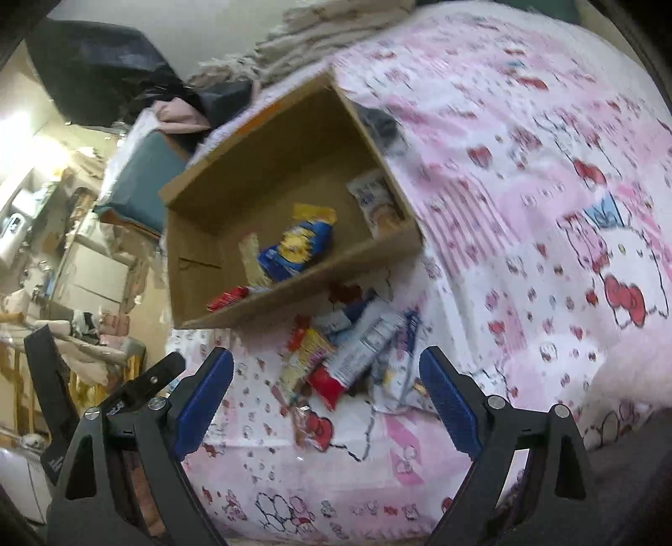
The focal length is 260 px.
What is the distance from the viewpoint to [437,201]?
0.252 metres

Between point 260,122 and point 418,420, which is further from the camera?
point 260,122

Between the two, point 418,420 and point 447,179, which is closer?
point 418,420

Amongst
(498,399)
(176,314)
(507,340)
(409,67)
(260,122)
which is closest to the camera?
(498,399)

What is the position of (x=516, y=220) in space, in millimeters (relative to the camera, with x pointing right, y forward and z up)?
(179, 189, 55)

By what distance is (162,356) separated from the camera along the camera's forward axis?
4.267 feet

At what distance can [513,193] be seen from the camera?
0.197 m

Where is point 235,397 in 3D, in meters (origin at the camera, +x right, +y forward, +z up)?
(-0.116, 0.295, -0.153)

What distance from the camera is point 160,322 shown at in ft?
4.735

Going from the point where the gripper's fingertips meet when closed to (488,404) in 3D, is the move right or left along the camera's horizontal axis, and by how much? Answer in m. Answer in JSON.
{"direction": "right", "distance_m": 0.053}

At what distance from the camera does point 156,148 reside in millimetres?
663

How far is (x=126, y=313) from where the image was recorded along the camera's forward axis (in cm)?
193.5

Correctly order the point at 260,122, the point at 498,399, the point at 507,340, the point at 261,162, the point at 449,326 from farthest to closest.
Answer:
the point at 261,162, the point at 260,122, the point at 449,326, the point at 507,340, the point at 498,399

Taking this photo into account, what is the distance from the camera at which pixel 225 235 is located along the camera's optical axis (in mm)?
385

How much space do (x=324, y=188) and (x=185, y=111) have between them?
92.4cm

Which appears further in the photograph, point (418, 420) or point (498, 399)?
point (418, 420)

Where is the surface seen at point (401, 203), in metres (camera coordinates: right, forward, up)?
(0.056, 0.180, 0.056)

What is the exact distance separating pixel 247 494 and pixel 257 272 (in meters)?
0.290

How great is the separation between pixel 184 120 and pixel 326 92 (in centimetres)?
89.9

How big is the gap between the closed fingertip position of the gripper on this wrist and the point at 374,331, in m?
0.096

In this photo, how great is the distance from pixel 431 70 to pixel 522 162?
11.39 inches

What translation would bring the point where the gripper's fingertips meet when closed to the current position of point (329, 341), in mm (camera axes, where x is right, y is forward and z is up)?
(2, 117, -23)

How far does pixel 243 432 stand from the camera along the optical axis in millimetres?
265

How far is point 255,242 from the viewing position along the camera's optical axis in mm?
344

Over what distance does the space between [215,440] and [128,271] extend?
282.4 centimetres

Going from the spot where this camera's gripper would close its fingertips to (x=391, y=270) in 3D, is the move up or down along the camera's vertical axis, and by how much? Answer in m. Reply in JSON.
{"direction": "up", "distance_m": 0.046}

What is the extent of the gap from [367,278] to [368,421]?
0.146 m
